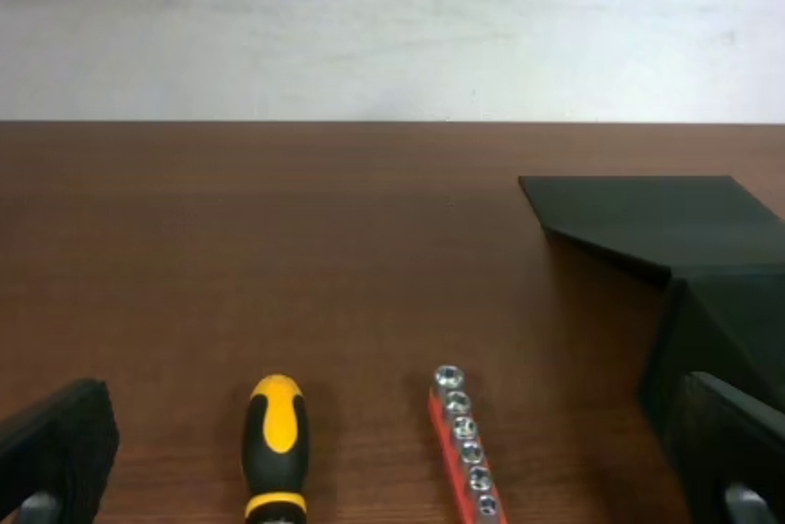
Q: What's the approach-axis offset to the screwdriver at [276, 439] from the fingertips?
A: 0.109 m
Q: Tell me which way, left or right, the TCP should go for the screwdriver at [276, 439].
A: Left
